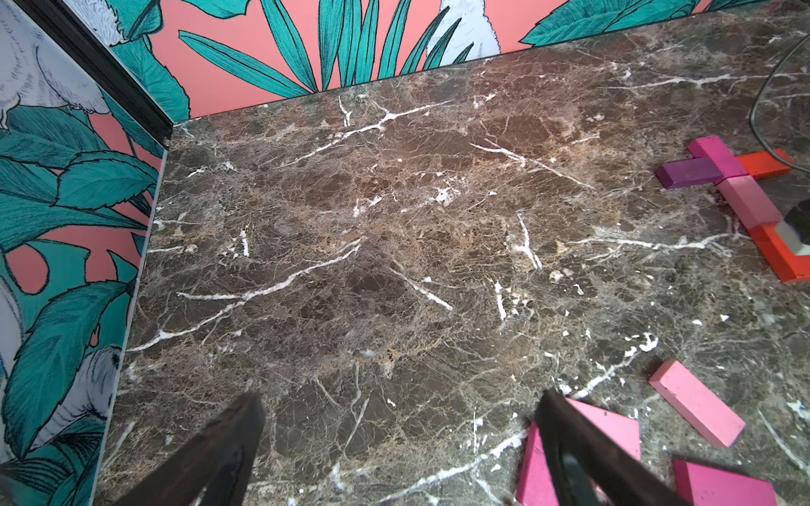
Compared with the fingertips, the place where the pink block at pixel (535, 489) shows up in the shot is lower.
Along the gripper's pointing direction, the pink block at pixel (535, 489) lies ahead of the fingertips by 6 centimeters.
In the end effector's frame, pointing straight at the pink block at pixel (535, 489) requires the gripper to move down.
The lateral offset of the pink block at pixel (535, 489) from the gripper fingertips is 11 centimeters to the right.
